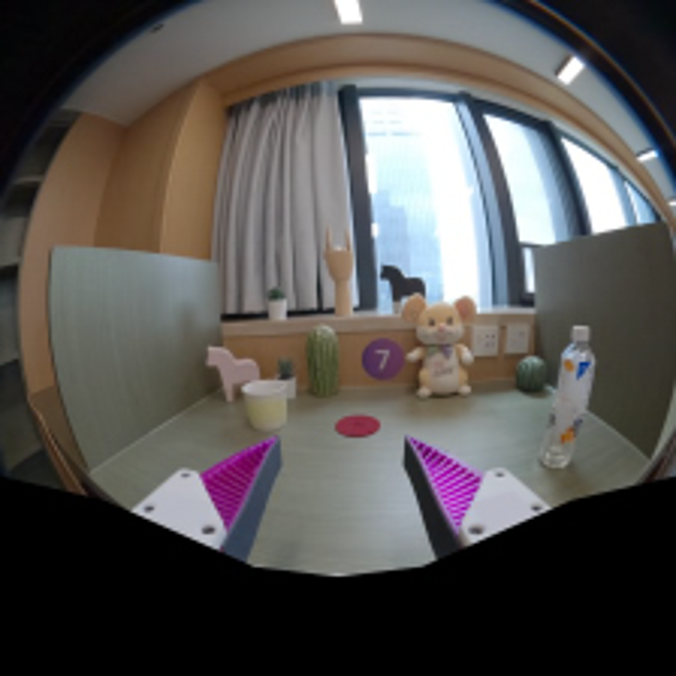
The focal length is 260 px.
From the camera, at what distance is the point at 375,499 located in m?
0.294

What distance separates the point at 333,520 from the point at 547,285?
75.5cm

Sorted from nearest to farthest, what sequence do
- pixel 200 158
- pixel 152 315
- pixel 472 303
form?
pixel 152 315 < pixel 472 303 < pixel 200 158

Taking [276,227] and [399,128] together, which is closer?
[276,227]

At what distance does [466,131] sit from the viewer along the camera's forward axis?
3.604 ft

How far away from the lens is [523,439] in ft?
1.178

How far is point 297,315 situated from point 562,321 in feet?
3.110

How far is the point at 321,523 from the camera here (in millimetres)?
255

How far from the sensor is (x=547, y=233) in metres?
1.089

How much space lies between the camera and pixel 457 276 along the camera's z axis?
1.278 metres

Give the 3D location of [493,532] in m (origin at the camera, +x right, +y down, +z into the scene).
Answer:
(0.049, 0.062, 0.053)

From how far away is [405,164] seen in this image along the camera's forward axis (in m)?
1.188

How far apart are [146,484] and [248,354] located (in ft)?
1.783

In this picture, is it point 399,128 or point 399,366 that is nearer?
point 399,366

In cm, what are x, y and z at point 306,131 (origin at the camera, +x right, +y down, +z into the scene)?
(-15.6, -99.1, 97.4)

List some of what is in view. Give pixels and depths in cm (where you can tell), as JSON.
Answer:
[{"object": "grey-green table", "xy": [339, 478], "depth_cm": 34.7}, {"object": "clear plastic water bottle", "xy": [571, 396]}, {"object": "flat round pink coaster", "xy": [360, 427], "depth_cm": 50.2}, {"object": "pale grey curtains", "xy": [291, 188], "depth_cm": 98.7}, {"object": "cream-coloured plastic cup", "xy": [270, 405], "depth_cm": 48.9}]

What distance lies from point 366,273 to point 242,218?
608 millimetres

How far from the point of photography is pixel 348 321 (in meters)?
0.729
